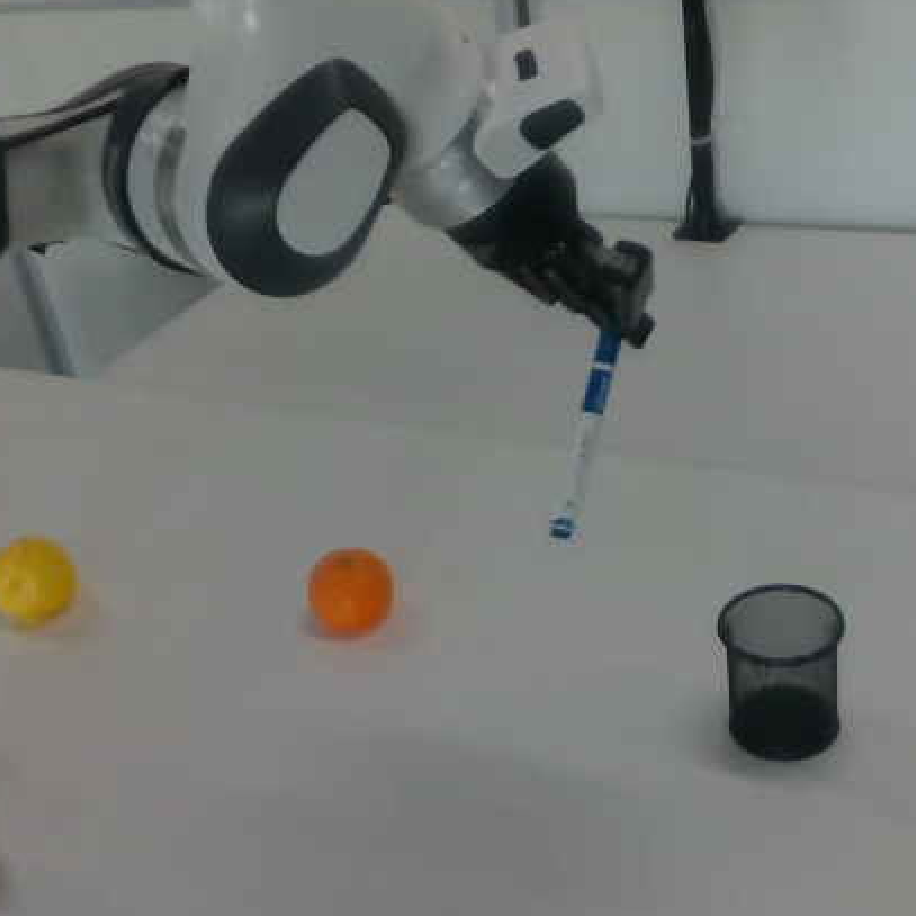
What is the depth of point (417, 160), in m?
0.69
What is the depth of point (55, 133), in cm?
67.1
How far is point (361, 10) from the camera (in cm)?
62.7
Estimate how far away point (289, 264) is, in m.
0.64
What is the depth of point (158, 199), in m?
0.65
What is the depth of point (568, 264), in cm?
78.9
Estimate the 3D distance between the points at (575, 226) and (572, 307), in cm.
9.4
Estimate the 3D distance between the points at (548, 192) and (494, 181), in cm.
4.5
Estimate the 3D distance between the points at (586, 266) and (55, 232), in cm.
28.8
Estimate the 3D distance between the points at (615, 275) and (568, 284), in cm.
3.0
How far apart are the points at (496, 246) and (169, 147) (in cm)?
19.1
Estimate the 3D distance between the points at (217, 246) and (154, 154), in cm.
6.2
